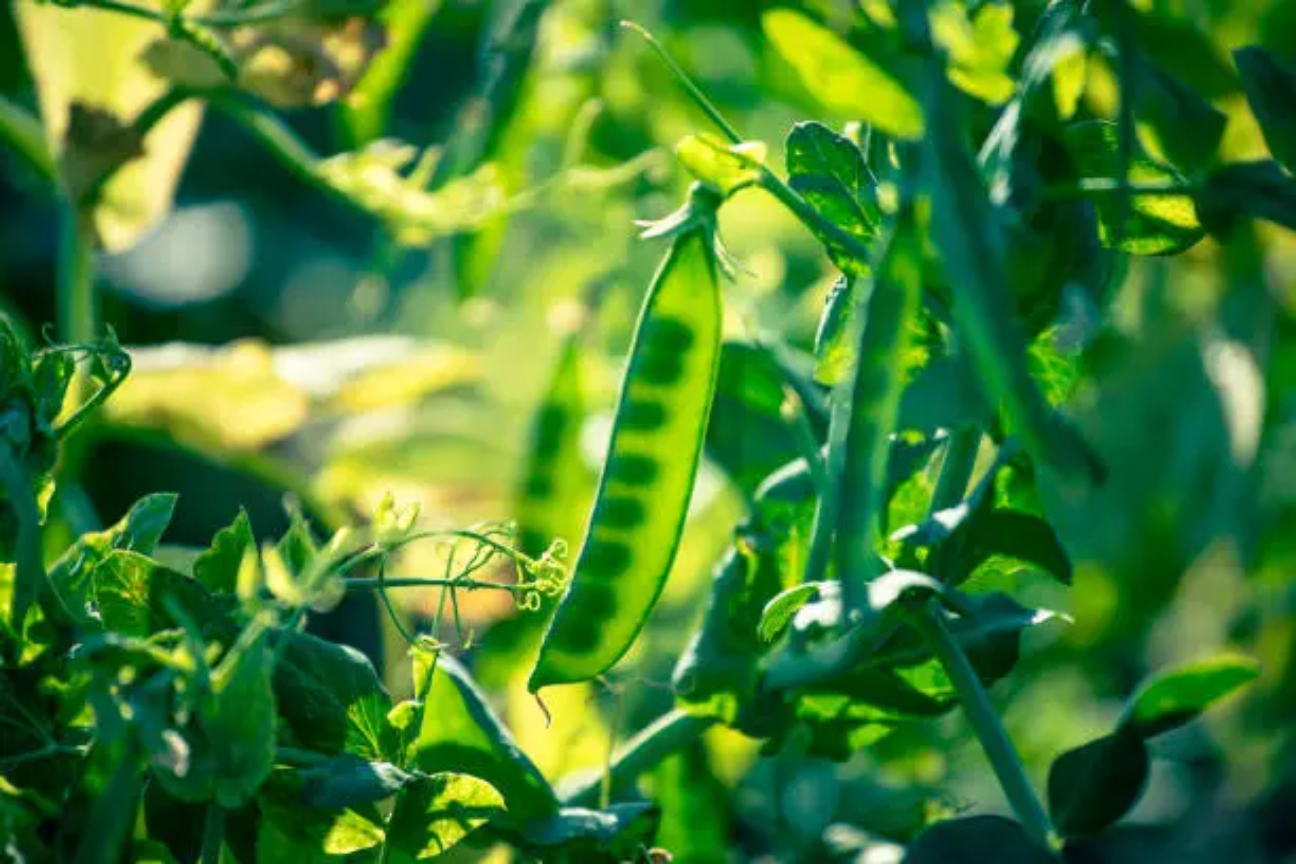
Question: What is the length of the pea pod at (642, 471) at its widest or tallest, whichever is longer?
1: 0.054 metres 2: 0.076 metres 3: 0.028 metres 4: 0.039 metres
Answer: 2

Question: Quick check: width of the pea pod at (642, 471)?
1: 0.014 metres 2: 0.056 metres 3: 0.028 metres
Answer: 1

Question: Where along the depth axis is the pea leaf at (473, 738), counting from the camera?
1: 0.758 metres 2: 0.368 metres
Answer: 2

